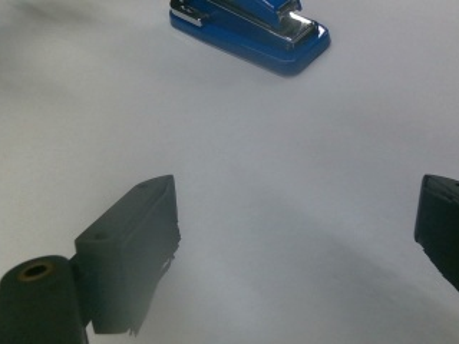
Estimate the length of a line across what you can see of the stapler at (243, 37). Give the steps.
Actual size ≈ 10.1 cm
Edge pixels: (195, 37), (329, 37)
Size in pixels = 329 − 195 = 134 px
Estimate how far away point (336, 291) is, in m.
0.130
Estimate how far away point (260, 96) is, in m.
0.199
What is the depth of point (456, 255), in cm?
7.6
